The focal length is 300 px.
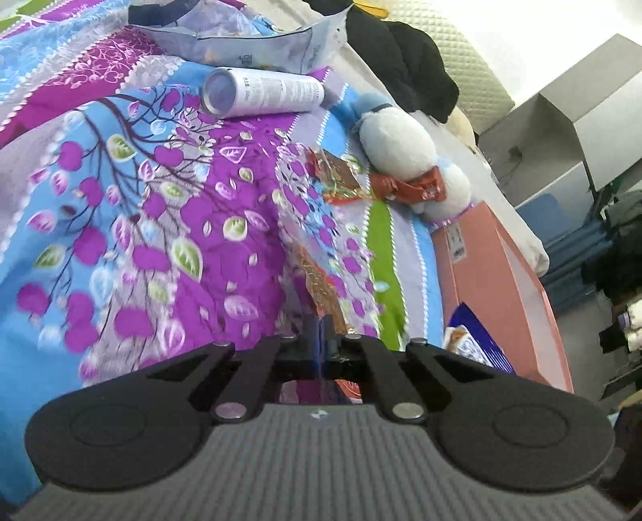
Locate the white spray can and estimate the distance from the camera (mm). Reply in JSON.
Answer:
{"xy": [261, 90], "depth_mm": 294}

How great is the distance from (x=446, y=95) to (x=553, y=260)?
2185mm

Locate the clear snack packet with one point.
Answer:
(321, 289)

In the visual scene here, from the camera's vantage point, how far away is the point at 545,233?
1.598 meters

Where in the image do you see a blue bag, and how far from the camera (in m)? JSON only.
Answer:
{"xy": [474, 345], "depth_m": 0.230}

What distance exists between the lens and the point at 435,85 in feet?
2.634

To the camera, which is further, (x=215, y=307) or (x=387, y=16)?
(x=387, y=16)

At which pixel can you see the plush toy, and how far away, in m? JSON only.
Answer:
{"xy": [405, 148], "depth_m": 0.427}

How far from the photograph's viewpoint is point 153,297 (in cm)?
16.0

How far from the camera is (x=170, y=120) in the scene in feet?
0.745

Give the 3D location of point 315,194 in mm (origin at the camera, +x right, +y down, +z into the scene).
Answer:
(-5, -66, 345)

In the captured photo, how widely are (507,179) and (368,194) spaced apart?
2173mm

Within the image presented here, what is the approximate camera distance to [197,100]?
27.7cm

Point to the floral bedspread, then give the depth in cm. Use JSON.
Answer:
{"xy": [141, 225], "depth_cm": 17.7}

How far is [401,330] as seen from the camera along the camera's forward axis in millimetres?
304

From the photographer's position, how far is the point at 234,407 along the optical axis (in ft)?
0.195

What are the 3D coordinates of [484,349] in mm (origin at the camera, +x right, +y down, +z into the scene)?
(146, 87, 229)

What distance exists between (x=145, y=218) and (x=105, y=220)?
1.36 inches

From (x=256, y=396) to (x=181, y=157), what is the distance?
20.9 cm

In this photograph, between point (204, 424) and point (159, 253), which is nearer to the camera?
point (204, 424)

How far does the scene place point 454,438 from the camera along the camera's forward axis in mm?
47

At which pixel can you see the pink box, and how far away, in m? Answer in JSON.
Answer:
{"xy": [502, 281], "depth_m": 0.334}

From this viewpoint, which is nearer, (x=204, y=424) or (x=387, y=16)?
(x=204, y=424)
